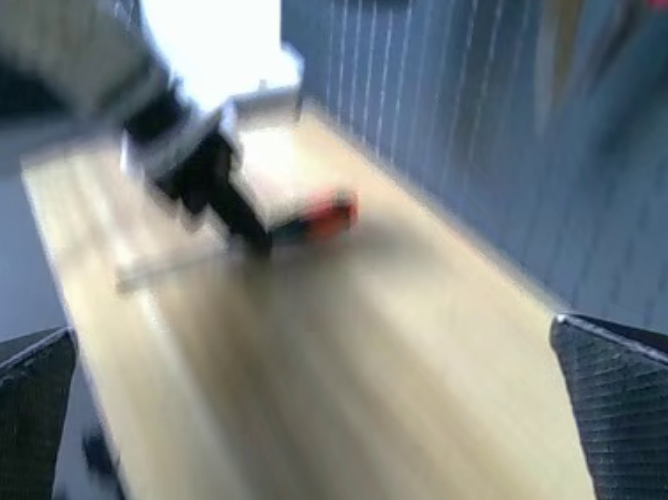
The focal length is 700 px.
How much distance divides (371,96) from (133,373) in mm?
346

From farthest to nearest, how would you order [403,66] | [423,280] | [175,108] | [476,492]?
[403,66]
[423,280]
[175,108]
[476,492]

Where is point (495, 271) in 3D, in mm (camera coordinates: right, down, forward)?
(112, 15, 503)

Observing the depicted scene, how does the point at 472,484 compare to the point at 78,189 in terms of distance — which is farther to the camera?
the point at 78,189

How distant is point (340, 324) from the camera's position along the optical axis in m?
0.445

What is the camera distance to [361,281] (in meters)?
0.483

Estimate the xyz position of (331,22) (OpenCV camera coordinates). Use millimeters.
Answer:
(-4, -213, 672)

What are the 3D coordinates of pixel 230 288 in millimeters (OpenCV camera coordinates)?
(-71, 26, 471)

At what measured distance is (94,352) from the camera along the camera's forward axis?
1.349ft

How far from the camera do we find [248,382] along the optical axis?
396 mm

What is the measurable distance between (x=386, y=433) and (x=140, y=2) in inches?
10.49

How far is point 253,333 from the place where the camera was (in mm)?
434

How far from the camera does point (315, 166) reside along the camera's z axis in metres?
0.616

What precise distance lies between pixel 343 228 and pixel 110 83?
0.210 m

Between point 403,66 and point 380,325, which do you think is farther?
point 403,66

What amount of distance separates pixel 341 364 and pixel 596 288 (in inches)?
6.44

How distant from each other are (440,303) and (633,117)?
6.15 inches

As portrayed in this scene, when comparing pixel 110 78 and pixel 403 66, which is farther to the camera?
pixel 403 66

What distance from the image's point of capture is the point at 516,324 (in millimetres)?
454

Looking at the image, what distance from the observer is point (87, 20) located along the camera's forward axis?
35.1 centimetres

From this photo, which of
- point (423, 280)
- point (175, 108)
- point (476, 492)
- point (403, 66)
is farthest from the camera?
point (403, 66)

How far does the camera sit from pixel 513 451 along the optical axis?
366 mm

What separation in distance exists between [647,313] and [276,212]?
269 millimetres
